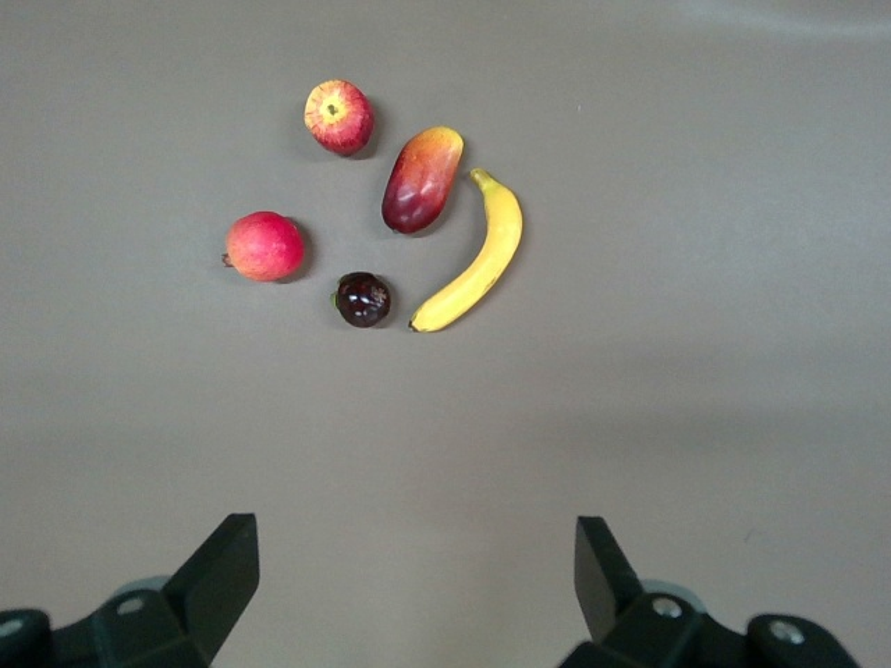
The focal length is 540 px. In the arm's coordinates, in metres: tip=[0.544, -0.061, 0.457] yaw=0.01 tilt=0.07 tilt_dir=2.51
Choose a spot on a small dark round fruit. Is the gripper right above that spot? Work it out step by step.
Small dark round fruit: pixel (359, 298)
Spot straight below the gripper: (463, 373)
Gap right in the image ≈ -0.107 m
Gap up in the image ≈ 0.088 m
Image right, in the arm's axes = (cos(yaw), sin(yaw)) = (cos(0.01), sin(0.01)) = (1.000, 0.010)
Image up, in the arm's axes = (-sin(yaw), cos(yaw)) = (-0.010, 1.000)
Move = gap right × image right + gap up × image up = -0.107 × (1.000, 0.010) + 0.088 × (-0.010, 1.000) = (-0.108, 0.087) m
Target = tip + move = (0.544, -0.061) + (-0.108, 0.087) = (0.436, 0.026) m
Distance to move = √((-0.108)² + 0.087²) = 0.139 m
Lined up (within 0.02 m)? 0.139 ≥ 0.02, so no
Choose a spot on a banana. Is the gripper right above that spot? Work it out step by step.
Banana: pixel (465, 291)
Spot straight below the gripper: (463, 373)
Gap right in the image ≈ 0.005 m
Gap up in the image ≈ 0.094 m
Image right, in the arm's axes = (cos(yaw), sin(yaw)) = (cos(0.01), sin(0.01)) = (1.000, 0.010)
Image up, in the arm's axes = (-sin(yaw), cos(yaw)) = (-0.010, 1.000)
Move = gap right × image right + gap up × image up = 0.005 × (1.000, 0.010) + 0.094 × (-0.010, 1.000) = (0.004, 0.094) m
Target = tip + move = (0.544, -0.061) + (0.004, 0.094) = (0.548, 0.033) m
Distance to move = √(0.004² + 0.094²) = 0.094 m
Lined up (within 0.02 m)? 0.094 ≥ 0.02, so no
